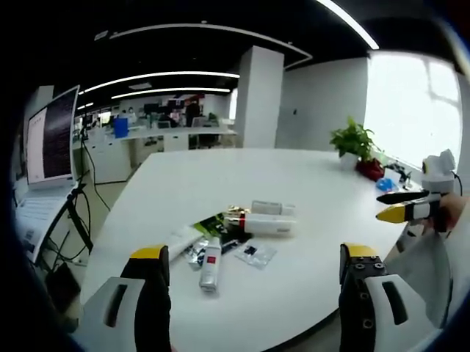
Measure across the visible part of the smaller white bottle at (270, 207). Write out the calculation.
Real size ≈ 12.0 cm
Edges: (252, 206), (294, 210)
Size in pixels = sqrt((294 - 252)^2 + (210 - 206)^2) = 42 px
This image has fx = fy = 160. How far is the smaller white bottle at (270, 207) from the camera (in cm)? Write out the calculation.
Depth = focal length * real size / size in pixels = 160 * 12.0 / 42 = 45.7 cm
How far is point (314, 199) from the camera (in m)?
0.536
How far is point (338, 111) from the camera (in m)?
2.171
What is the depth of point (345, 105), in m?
2.020
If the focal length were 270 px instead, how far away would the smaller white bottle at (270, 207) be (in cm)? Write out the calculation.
Depth = focal length * real size / size in pixels = 270 * 12.0 / 42 = 77.1 cm
